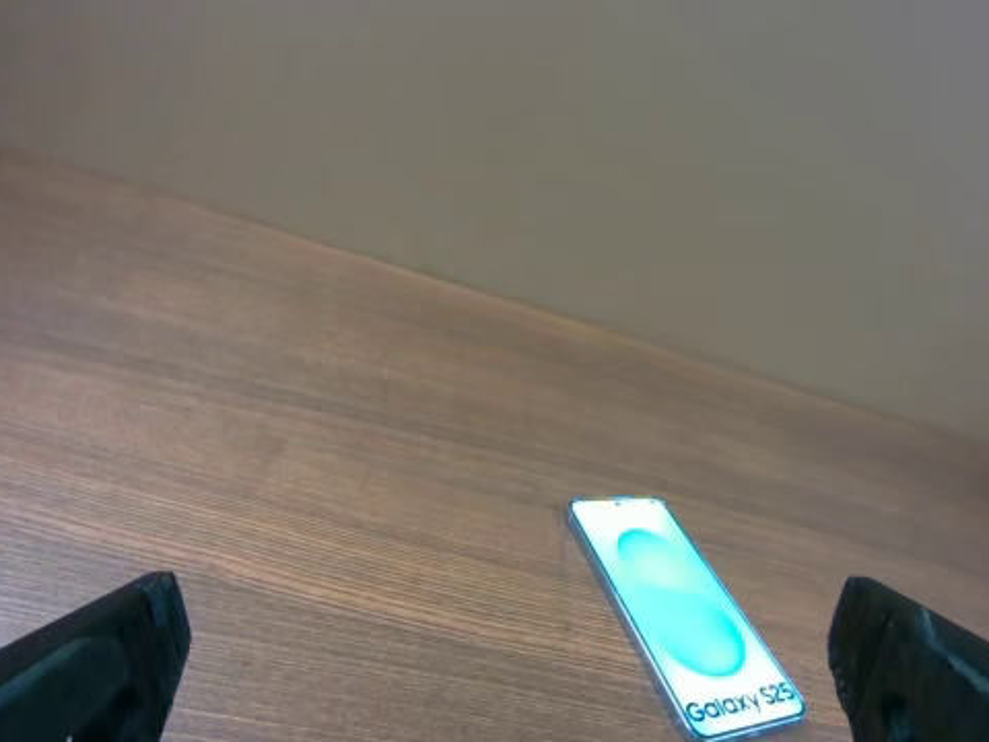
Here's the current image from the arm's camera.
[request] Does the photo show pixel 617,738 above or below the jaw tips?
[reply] Below
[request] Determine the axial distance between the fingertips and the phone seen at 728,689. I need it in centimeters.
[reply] Approximately 14.4 cm
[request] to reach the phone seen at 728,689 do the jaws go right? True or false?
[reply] True
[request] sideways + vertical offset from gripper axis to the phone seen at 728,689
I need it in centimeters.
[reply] Right by 9.8 cm; down by 19.8 cm
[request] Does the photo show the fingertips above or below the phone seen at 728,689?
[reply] Above
